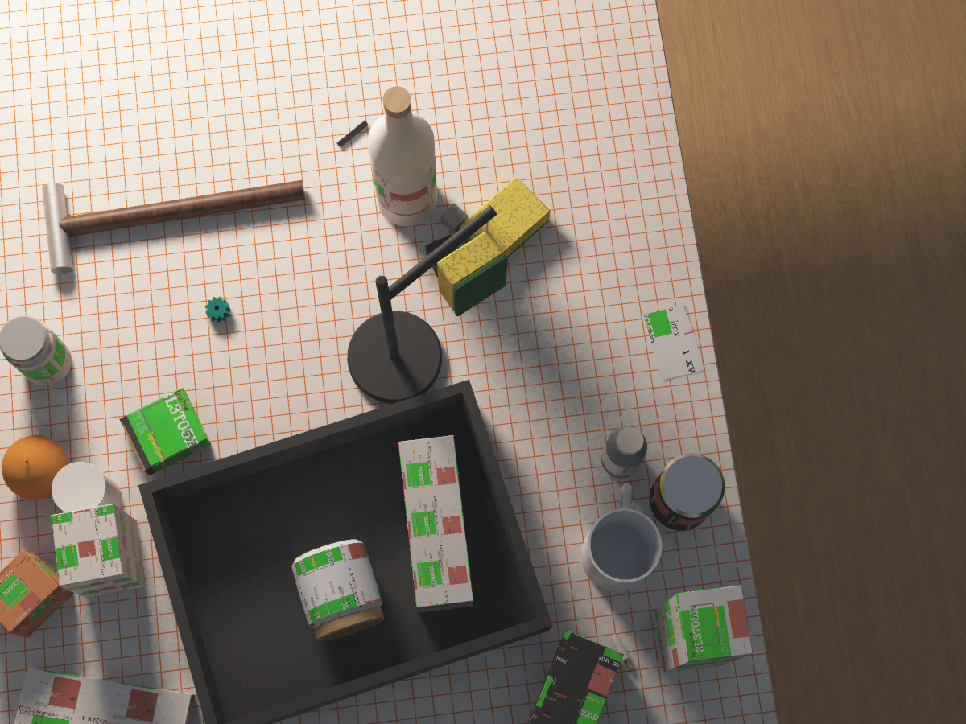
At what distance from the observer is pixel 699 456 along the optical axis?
1758 mm

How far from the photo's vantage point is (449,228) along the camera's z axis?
1.933 meters

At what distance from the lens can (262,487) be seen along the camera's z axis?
1.851 meters

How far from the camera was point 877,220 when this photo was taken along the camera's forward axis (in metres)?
2.666

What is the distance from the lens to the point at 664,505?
1761 millimetres

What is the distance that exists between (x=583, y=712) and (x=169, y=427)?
58.7 cm

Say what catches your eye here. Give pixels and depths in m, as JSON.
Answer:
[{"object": "cube", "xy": [454, 218], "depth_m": 1.916}, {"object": "box", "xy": [165, 431], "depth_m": 1.839}]

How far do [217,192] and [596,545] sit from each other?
0.644 meters

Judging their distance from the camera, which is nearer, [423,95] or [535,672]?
[535,672]

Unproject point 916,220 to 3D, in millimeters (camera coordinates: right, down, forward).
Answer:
(746, -245, 2667)

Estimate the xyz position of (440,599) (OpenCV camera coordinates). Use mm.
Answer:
(-48, 269, 1754)

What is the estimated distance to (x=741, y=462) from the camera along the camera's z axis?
8.394 feet

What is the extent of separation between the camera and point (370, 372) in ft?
6.156

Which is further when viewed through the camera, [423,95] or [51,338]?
[423,95]

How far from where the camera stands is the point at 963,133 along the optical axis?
106.60 inches

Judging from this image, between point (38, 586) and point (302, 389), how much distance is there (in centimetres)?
38.2

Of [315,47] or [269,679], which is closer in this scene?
[269,679]
